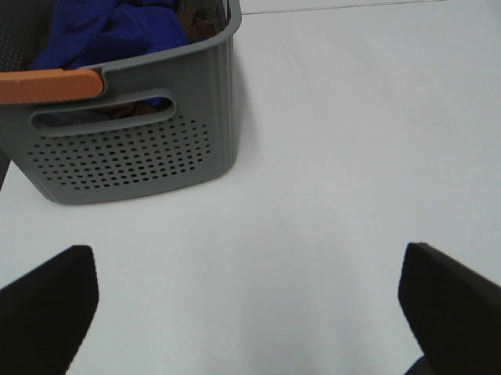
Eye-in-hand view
In this photo, the way the orange handle must go, left or right, to reach the grey perforated basket at pixel (142,149) is right.
the on-screen vertical direction for getting the orange handle to the grey perforated basket at pixel (142,149) is down
